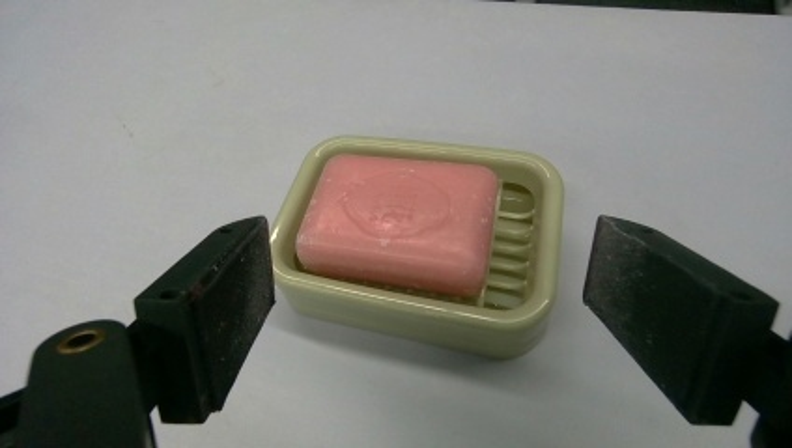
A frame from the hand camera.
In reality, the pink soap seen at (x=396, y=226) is 74 mm wide.
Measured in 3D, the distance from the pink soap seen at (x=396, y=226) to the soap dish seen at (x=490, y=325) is 50 mm.
